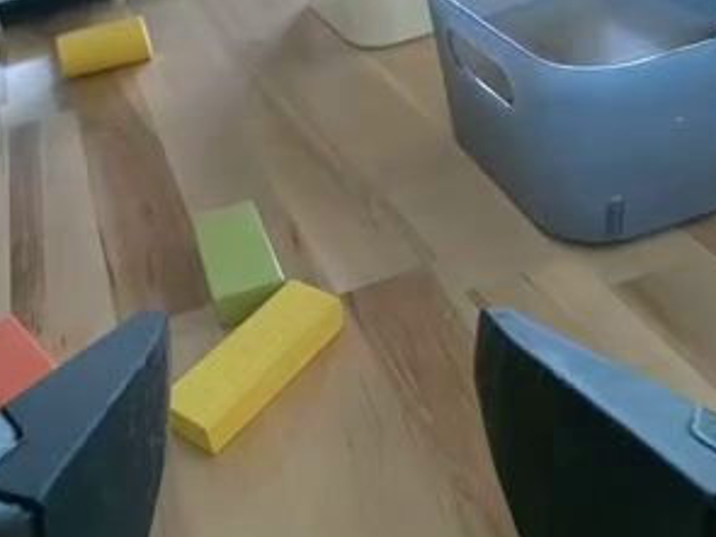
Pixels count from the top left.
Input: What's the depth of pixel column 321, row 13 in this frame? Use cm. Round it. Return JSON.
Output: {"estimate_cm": 53}
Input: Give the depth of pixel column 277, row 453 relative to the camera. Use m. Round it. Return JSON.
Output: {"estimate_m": 0.26}
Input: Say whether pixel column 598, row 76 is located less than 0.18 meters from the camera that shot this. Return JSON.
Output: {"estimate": false}
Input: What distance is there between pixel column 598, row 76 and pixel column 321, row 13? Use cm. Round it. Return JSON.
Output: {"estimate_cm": 30}
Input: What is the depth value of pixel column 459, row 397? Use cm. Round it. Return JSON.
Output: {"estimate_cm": 28}
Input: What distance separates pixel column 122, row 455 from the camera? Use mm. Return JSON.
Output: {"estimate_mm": 78}
